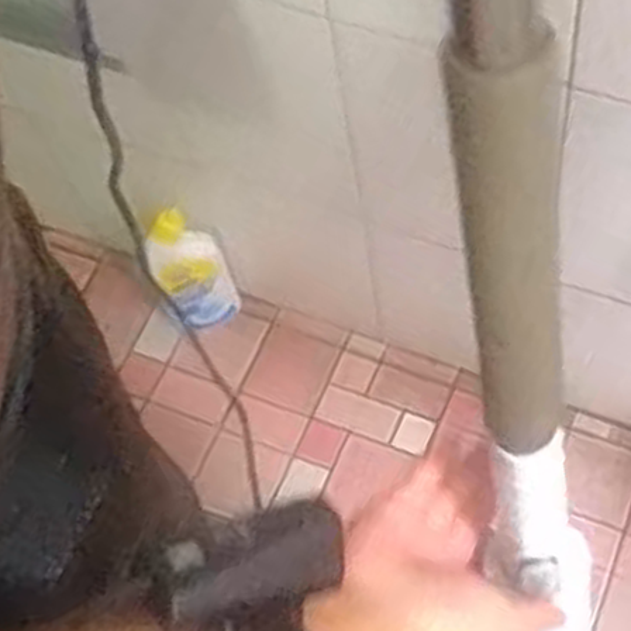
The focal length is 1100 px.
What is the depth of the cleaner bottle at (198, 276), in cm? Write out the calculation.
Edge pixels: (158, 212), (222, 322)
Actual span ≈ 16.0 cm
Span in pixels = √((222 − 158)² + (322 − 212)²) = 127 px
Depth = focal length × actual span / span in pixels = 1100 × 16.0 / 127 = 138.6 cm
